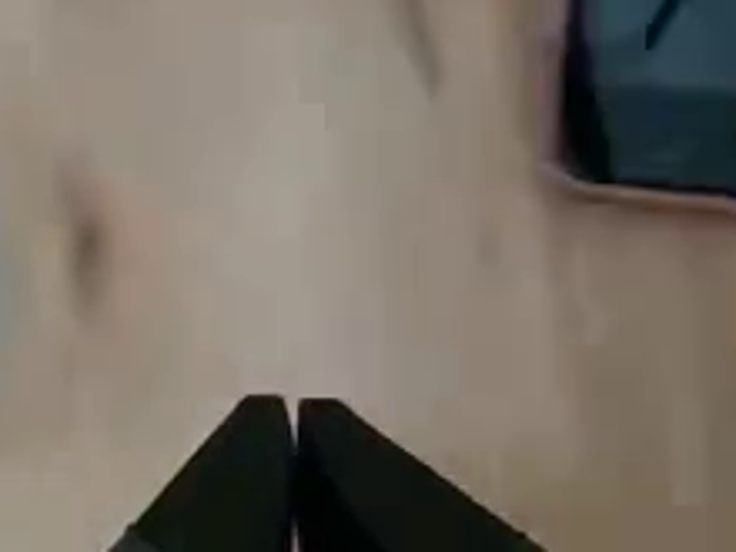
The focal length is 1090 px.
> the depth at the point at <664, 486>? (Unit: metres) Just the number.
0.200
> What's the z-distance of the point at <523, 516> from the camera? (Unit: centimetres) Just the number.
20.0
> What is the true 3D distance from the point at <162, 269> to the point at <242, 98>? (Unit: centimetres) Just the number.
3.8
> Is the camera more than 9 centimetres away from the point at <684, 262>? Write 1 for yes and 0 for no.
1
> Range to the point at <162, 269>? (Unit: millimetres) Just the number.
211
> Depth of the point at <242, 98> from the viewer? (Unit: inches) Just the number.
8.6
